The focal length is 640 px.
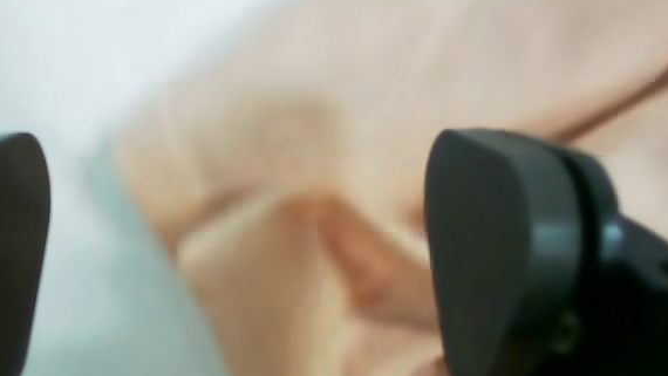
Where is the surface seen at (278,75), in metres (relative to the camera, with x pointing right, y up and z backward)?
(-0.018, 0.034, -0.195)

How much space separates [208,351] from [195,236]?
42mm

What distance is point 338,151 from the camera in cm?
19.4

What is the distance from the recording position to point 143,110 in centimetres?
20.9

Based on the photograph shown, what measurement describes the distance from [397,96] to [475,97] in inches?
0.83

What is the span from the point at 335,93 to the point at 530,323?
12.3 centimetres

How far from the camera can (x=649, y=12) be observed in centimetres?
16.6

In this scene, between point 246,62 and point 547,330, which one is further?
point 246,62

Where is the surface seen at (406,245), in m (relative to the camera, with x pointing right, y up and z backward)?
(0.020, -0.017, -0.190)

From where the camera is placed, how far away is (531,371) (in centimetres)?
8.4

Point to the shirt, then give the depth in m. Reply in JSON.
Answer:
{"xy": [313, 333], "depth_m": 0.200}

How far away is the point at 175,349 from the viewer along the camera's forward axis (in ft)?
0.724

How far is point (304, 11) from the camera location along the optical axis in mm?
191

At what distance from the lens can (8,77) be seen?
21.8 centimetres

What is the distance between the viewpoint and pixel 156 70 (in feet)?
0.677

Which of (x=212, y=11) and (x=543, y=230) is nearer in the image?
(x=543, y=230)

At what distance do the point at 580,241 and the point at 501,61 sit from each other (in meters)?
0.111
